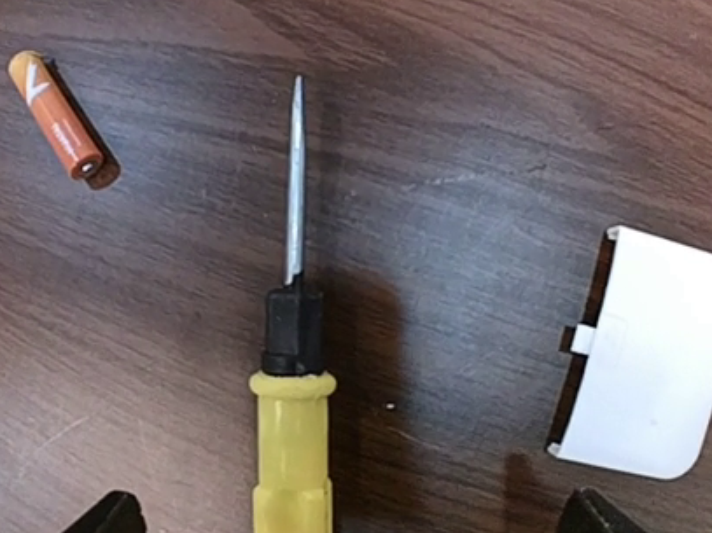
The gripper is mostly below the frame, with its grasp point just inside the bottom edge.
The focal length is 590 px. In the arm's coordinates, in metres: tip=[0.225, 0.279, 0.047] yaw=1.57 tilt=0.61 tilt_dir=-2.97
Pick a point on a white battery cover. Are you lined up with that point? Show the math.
White battery cover: at (649, 355)
Where the gripper would land, going straight down: (371, 476)
Error right in the image ≈ 0.064 m
Error up in the image ≈ 0.026 m
Image right, in the arm's axes = (cos(yaw), sin(yaw)) = (cos(1.57), sin(1.57)) = (0.001, 1.000)
Image up, in the arm's axes = (-sin(yaw), cos(yaw)) = (-1.000, 0.001)
Move = error right × image right + error up × image up = 0.064 × (0.001, 1.000) + 0.026 × (-1.000, 0.001) = (-0.026, 0.064) m
Target = tip + move = (0.225, 0.279) + (-0.026, 0.064) = (0.199, 0.343) m
Distance to move = √((-0.026)² + 0.064²) = 0.069 m
Lined up (within 0.02 m)? 0.069 ≥ 0.02, so no
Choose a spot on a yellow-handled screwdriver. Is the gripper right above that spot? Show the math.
Yellow-handled screwdriver: at (293, 465)
Where the gripper would land, going straight down: (371, 476)
Error right in the image ≈ -0.015 m
Error up in the image ≈ 0.006 m
Image right, in the arm's axes = (cos(yaw), sin(yaw)) = (cos(1.57), sin(1.57)) = (0.001, 1.000)
Image up, in the arm's axes = (-sin(yaw), cos(yaw)) = (-1.000, 0.001)
Move = error right × image right + error up × image up = -0.015 × (0.001, 1.000) + 0.006 × (-1.000, 0.001) = (-0.006, -0.015) m
Target = tip + move = (0.225, 0.279) + (-0.006, -0.015) = (0.219, 0.264) m
Distance to move = √((-0.006)² + (-0.015)²) = 0.016 m
Lined up (within 0.02 m)? 0.016 < 0.02, so yes
